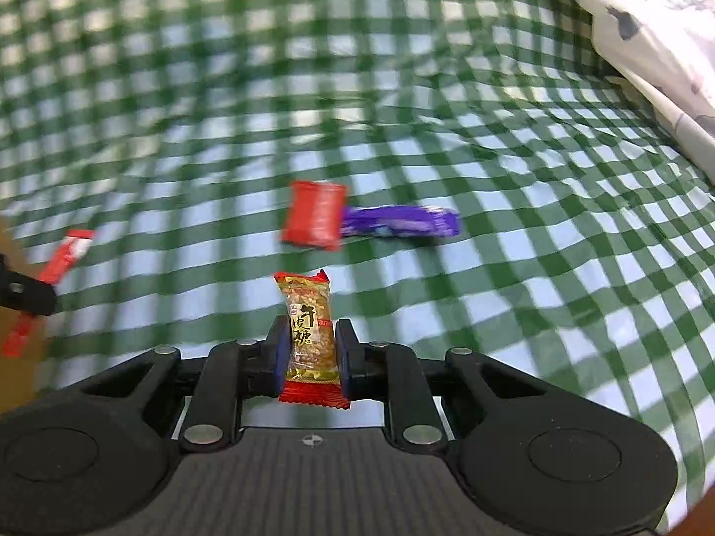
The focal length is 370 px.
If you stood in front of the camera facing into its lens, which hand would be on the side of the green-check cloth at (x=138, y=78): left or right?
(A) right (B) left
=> (A)
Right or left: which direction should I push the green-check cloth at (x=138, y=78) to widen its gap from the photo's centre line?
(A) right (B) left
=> (B)
